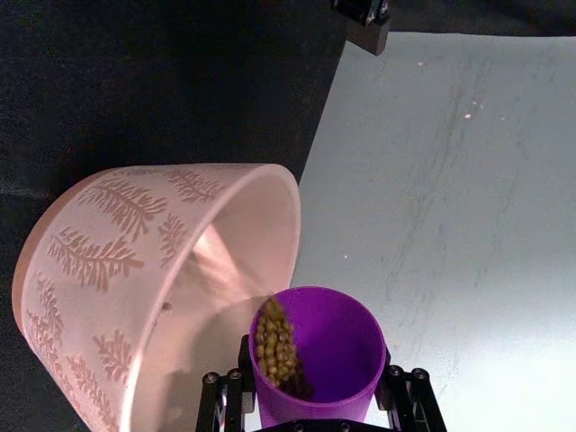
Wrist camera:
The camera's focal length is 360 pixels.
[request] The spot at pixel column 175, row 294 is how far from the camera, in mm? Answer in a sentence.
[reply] From the lens, the spot at pixel column 175, row 294 is about 214 millimeters away.
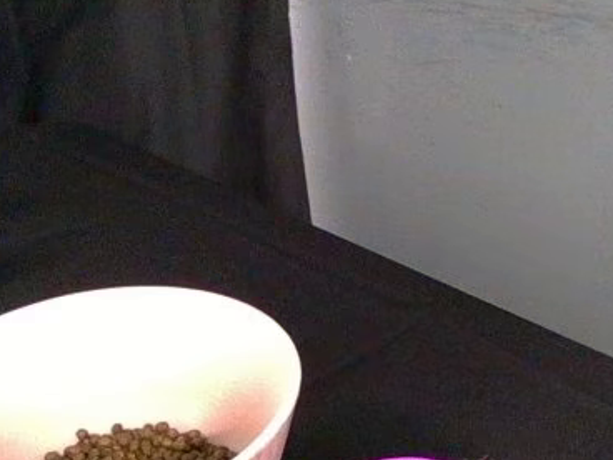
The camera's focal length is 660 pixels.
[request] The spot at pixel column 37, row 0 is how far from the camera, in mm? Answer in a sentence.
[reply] From the lens, the spot at pixel column 37, row 0 is about 823 millimeters away.
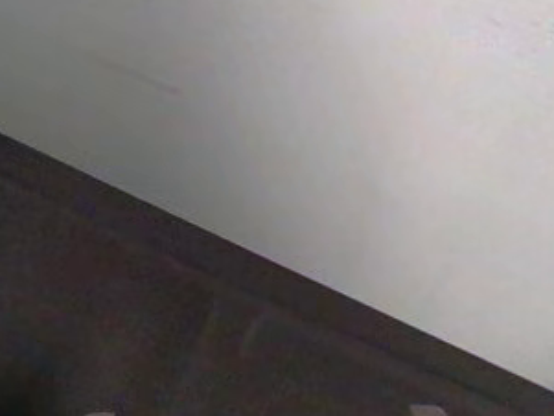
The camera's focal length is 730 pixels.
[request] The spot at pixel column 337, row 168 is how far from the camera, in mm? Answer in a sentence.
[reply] From the lens, the spot at pixel column 337, row 168 is about 723 millimeters away.
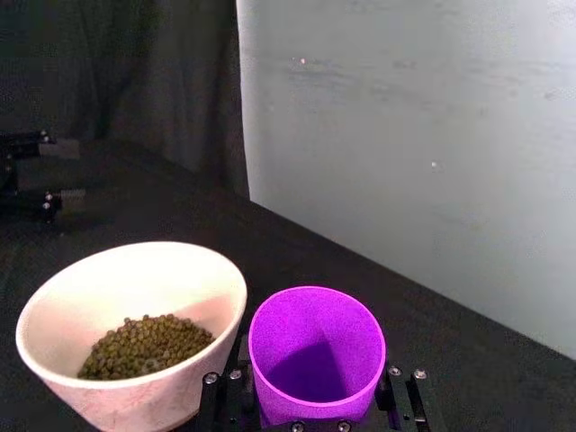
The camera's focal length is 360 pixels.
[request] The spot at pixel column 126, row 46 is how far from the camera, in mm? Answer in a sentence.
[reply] From the lens, the spot at pixel column 126, row 46 is about 758 millimeters away.
